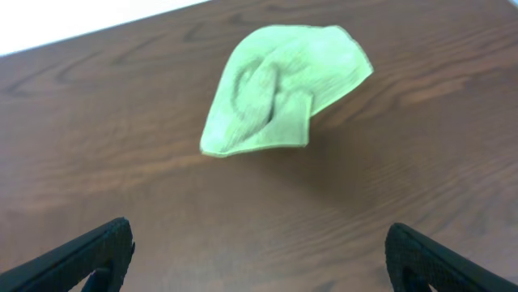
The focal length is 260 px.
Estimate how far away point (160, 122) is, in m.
0.399
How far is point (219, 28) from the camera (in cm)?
47.7
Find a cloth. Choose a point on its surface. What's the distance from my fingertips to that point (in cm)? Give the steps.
Where the fingertips would meet: pixel (256, 241), depth ~ 9.5 cm
Cloth: pixel (279, 90), depth ~ 37.6 cm
Forward = object depth - fingertip depth = 37.6 - 9.5 = 28.1 cm
Right of the fingertips ~ 3.3 cm
Down from the fingertips ~ -11.3 cm
Distance = sqrt(forward**2 + right**2 + down**2) = sqrt(28.1**2 + 3.3**2 + (-11.3)**2) = 30.5 cm
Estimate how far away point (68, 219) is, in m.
0.344
